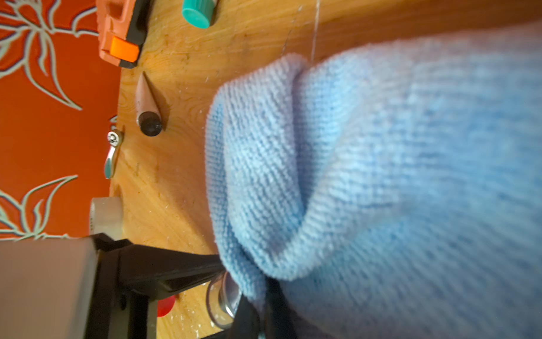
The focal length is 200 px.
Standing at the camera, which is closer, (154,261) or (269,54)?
(154,261)

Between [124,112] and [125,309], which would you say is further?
[124,112]

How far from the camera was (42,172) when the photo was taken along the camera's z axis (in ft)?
1.504

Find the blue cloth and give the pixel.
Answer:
(384, 179)

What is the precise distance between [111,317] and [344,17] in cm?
18.8

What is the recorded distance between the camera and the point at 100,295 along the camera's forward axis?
0.094 meters

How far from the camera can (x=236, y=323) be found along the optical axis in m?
0.065

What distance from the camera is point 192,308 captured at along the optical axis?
21.1 cm

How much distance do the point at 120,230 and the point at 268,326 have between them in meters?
0.486

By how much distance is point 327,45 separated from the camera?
4.73 inches

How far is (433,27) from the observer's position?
0.088 metres

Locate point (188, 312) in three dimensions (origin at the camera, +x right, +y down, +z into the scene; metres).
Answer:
(-0.091, 0.146, 0.215)

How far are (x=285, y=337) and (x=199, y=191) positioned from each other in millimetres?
174

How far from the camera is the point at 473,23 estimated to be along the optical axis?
0.080 metres

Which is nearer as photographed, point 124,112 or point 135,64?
point 135,64

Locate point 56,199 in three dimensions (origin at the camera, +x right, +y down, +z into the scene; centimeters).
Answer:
(-55.4, 7.2, 48.7)

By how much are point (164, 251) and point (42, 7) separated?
2.031 ft

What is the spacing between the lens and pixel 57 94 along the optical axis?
44.3 cm
